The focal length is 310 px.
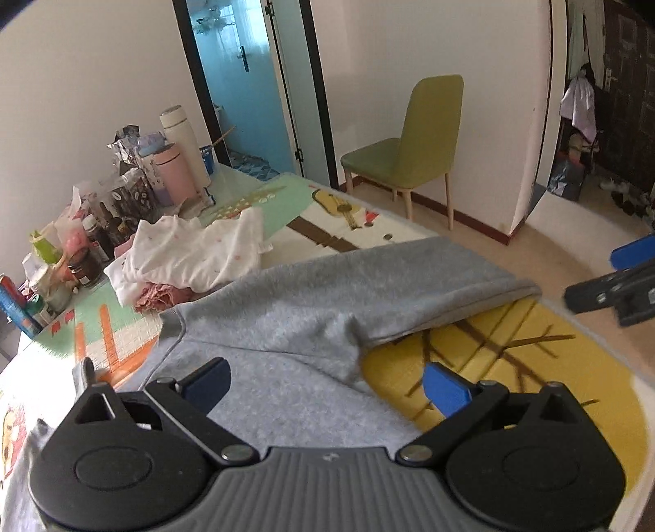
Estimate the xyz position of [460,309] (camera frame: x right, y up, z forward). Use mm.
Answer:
(144, -25, 310)

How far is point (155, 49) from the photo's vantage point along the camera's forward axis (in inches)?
33.83

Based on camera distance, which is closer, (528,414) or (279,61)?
(528,414)

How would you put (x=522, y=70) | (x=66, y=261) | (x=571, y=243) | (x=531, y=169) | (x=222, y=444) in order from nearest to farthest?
(x=222, y=444) → (x=66, y=261) → (x=522, y=70) → (x=531, y=169) → (x=571, y=243)

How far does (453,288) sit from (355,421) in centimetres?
21.8

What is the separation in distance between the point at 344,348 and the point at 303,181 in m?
0.480

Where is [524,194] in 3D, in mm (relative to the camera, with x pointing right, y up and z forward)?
(1078, 506, 1376)

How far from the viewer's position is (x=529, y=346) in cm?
29.4

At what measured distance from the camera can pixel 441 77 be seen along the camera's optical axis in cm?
93.3

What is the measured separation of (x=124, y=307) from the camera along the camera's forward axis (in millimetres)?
471

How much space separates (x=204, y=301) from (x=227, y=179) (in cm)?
52.9

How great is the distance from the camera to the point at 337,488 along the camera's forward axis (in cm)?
4.9

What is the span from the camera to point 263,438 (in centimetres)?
26.0

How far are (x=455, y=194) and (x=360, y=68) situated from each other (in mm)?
958

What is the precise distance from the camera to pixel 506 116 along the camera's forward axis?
1.098 meters

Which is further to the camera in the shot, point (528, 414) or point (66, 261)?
point (66, 261)

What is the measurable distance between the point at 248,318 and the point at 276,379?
10.4 cm

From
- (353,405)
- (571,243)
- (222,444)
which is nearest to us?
(222,444)

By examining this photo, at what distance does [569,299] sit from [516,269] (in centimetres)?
35.6

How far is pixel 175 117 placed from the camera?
1.995 ft

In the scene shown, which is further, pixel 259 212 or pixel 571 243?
pixel 571 243

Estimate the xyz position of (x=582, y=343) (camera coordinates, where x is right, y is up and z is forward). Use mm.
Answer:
(314, -71, 274)

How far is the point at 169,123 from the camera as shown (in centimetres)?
61.2
